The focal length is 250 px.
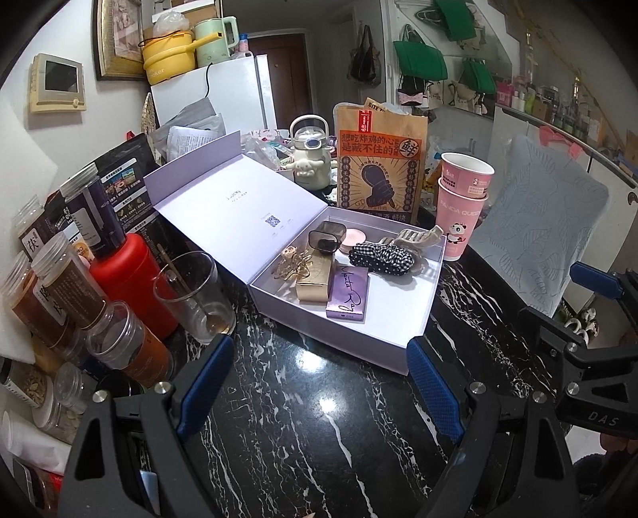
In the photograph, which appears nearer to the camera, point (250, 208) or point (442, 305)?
point (442, 305)

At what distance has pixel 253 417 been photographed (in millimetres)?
238

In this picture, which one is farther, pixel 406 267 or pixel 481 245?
pixel 481 245

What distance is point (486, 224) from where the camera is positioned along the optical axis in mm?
751

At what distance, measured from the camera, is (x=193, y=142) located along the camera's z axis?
47.8 centimetres

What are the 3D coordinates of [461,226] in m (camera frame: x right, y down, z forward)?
(0.225, -0.069, 0.334)

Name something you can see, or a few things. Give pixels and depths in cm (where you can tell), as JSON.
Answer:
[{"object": "gold rectangular box", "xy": [314, 276], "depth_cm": 33.7}, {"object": "gold wire clip", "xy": [290, 264]}, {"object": "clear drinking glass", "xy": [195, 295]}, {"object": "pale lilac cardboard gift box", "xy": [359, 342], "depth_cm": 26.3}, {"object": "tabletop", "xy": [302, 418], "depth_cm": 23.6}, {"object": "stacked pink paper cups", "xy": [462, 207], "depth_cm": 31.2}]

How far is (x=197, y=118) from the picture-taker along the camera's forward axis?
0.49 metres

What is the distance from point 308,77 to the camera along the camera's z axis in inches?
115.63

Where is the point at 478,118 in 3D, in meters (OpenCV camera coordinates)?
(1.413, -1.328, 1.502)

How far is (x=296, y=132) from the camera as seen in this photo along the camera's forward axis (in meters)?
0.54

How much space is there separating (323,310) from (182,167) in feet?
1.09

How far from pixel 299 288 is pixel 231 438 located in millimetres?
216

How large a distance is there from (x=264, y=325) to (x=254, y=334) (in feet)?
0.06

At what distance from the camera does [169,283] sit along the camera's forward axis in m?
0.28

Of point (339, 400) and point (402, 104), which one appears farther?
point (402, 104)

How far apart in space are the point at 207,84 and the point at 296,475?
115.6 centimetres

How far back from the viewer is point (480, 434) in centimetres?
4.6
